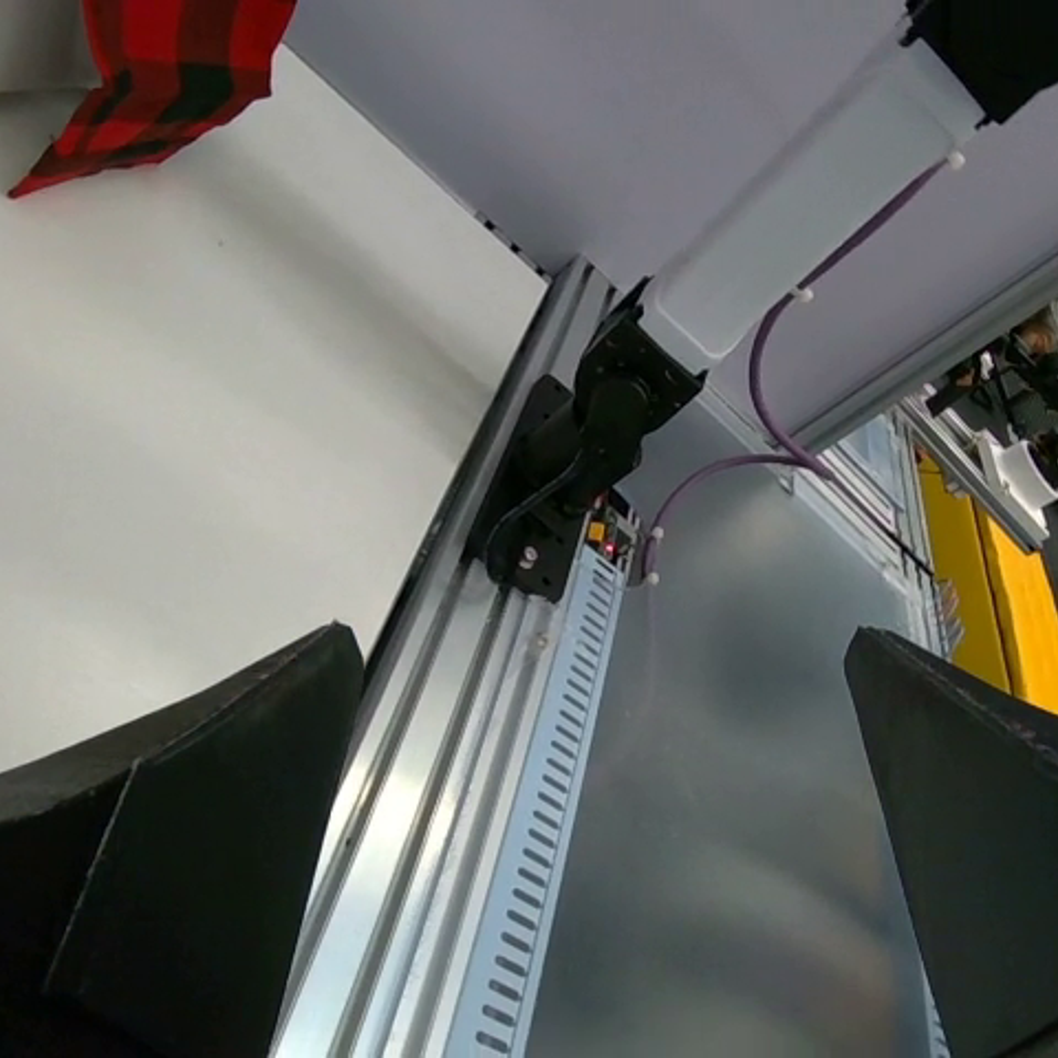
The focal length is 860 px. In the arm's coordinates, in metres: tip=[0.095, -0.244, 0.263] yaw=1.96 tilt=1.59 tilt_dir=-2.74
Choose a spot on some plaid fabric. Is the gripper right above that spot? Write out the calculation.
Plaid fabric: pixel (184, 65)
Where the gripper would land: (99, 959)
Offset right in the image: about -0.133 m (as if seen from straight overhead; perspective puts the point's pixel right of the landing spot)
Offset up in the image: about 0.354 m
Image right, in the arm's axes = (cos(yaw), sin(yaw)) = (cos(1.96), sin(1.96)) = (-0.379, 0.925)
Image up, in the arm's axes = (-sin(yaw), cos(yaw)) = (-0.925, -0.379)
Move = offset right * image right + offset up * image up = -0.133 * (-0.379, 0.925) + 0.354 * (-0.925, -0.379) = (-0.277, -0.257) m
Goal = tip + move = (0.095, -0.244) + (-0.277, -0.257) = (-0.182, -0.501) m
Length of the move = sqrt((-0.277)^2 + (-0.257)^2) = 0.378 m
Lined up (within 0.02 m)? 0.378 >= 0.02, so no
